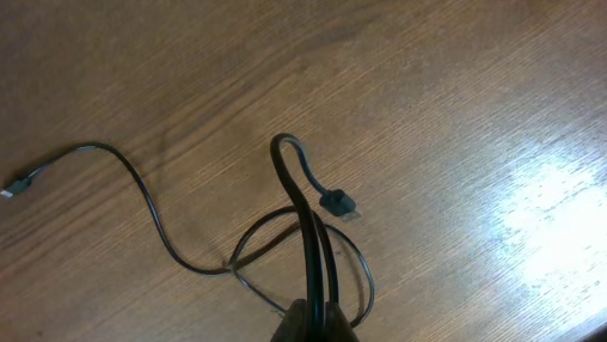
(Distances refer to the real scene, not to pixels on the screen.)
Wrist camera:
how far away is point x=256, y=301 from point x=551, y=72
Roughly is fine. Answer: 11 inches
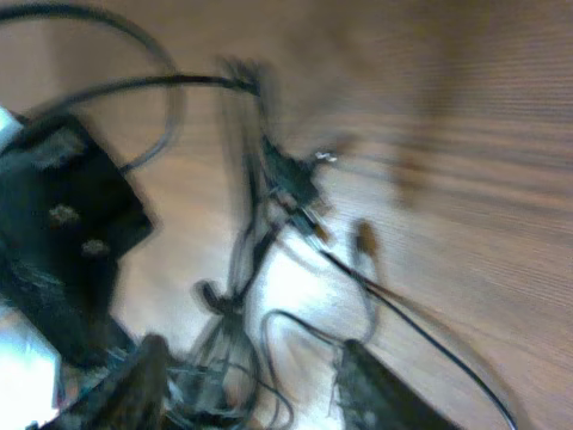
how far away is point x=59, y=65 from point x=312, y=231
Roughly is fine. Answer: 30 inches
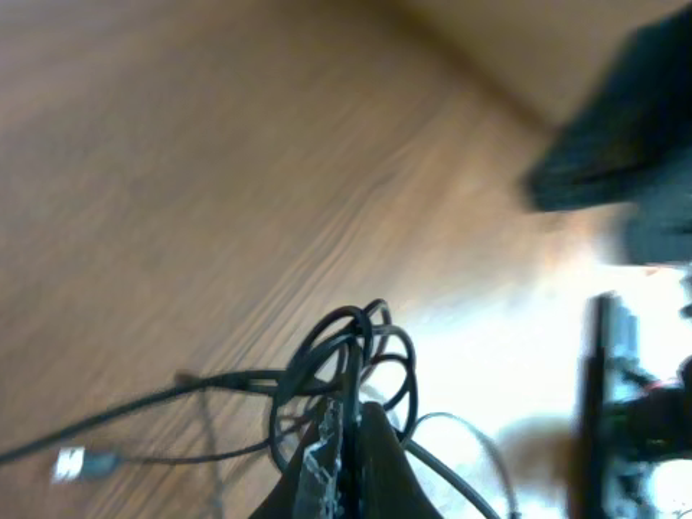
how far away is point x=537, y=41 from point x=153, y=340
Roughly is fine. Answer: 30 inches
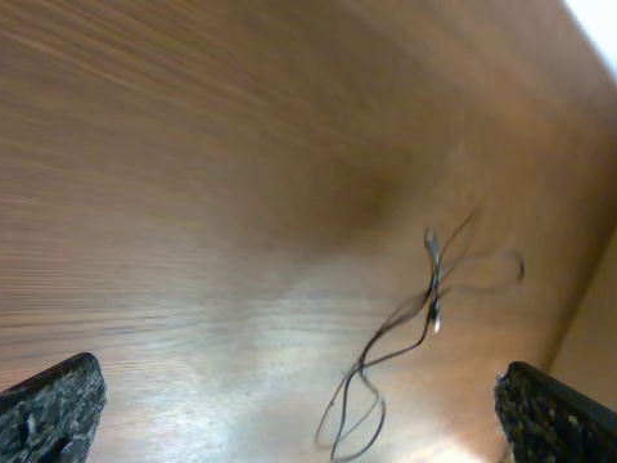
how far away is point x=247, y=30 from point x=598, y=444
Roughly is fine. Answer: 11 inches
